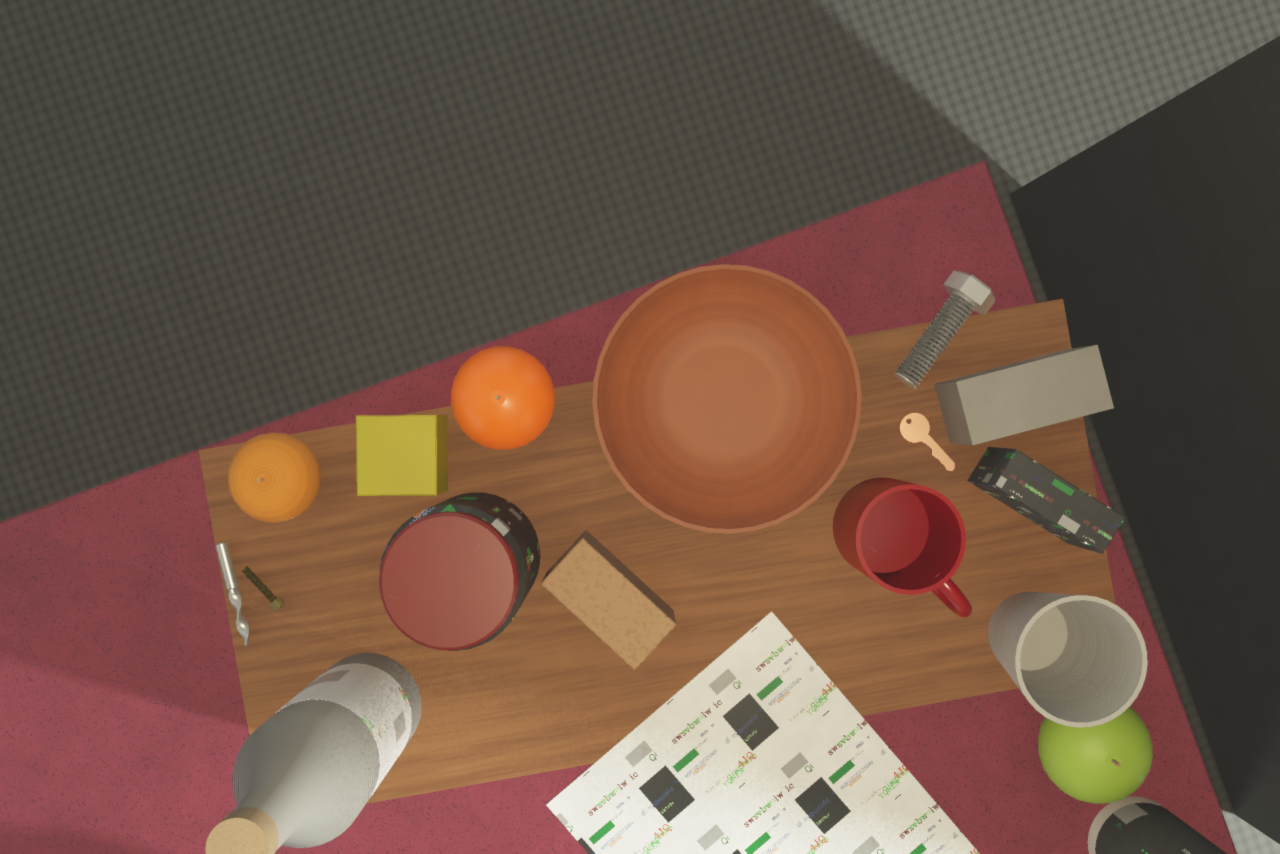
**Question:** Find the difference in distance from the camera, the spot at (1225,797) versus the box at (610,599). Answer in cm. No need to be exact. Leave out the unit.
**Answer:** 72

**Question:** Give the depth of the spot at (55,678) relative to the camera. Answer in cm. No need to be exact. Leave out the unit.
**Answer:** 91

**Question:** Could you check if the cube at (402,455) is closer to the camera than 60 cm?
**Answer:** no

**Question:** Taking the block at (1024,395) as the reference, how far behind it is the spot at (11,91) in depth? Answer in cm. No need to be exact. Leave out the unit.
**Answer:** 70

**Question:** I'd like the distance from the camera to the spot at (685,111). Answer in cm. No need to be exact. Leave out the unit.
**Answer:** 155

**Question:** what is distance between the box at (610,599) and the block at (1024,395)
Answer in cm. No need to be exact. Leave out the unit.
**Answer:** 30

